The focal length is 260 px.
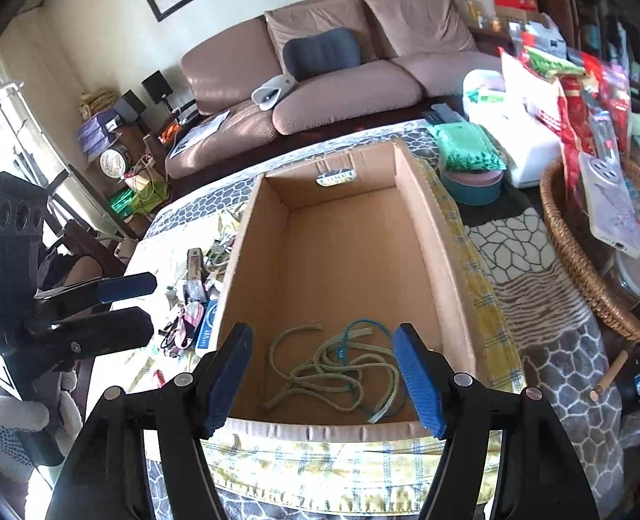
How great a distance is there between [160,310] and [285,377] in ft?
0.957

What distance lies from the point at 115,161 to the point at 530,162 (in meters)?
2.128

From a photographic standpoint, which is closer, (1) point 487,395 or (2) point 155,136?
(1) point 487,395

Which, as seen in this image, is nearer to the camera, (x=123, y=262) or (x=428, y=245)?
(x=428, y=245)

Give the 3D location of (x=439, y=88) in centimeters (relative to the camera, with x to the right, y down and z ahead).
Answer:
(50.4, -72.7, 84.9)

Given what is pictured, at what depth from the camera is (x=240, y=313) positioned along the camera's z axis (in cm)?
27.6

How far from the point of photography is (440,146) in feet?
1.156

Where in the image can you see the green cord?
[337,372]

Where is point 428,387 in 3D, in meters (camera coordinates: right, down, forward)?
(0.035, 0.041, 0.073)

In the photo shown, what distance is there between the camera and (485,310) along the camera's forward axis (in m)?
0.246

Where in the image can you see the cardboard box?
(435, 260)

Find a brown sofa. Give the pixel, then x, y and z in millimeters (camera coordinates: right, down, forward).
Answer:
(324, 81), at (19, -810, 992)

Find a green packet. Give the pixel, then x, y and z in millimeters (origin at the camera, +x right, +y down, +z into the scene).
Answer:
(469,147), at (219, -166, 315)

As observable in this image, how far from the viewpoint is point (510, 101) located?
0.324 m

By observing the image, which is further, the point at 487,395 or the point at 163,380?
the point at 163,380

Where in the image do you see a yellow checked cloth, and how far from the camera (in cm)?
[345, 464], 20.0 cm

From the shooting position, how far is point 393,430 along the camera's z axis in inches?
5.68

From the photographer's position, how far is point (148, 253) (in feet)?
1.892

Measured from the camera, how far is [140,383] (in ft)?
1.104

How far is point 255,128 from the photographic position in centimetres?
100.5

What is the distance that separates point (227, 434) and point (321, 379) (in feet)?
0.473

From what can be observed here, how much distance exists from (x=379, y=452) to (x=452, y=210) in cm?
32.4
